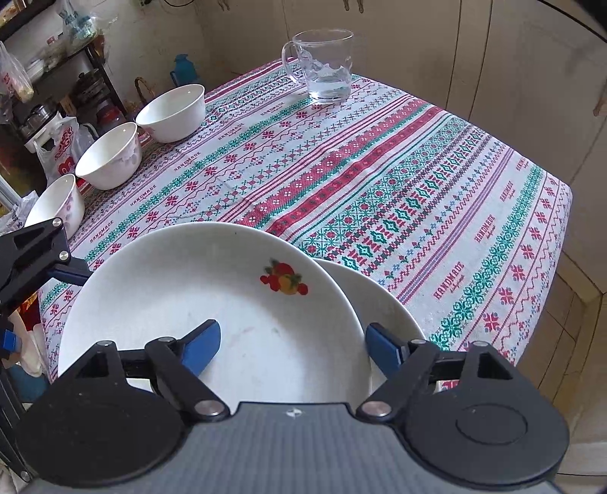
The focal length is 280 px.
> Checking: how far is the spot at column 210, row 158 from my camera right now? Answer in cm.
Looks like 32.2 centimetres.
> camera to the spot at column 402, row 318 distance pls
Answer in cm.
Approximately 14.1 centimetres.
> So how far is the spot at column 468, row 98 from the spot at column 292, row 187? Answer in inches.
29.6 inches or so.
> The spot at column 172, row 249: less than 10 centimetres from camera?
nope
